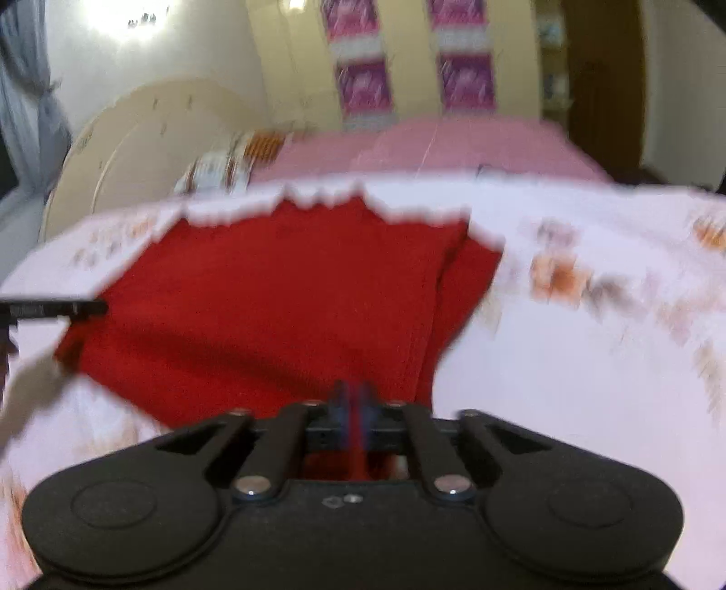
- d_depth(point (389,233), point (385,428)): 0.182 metres
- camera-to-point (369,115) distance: 2.155 metres
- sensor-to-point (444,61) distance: 1.732 metres
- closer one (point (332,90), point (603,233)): Point (603,233)
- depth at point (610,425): 0.128 metres
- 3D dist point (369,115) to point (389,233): 2.312 metres
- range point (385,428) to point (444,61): 2.424 metres
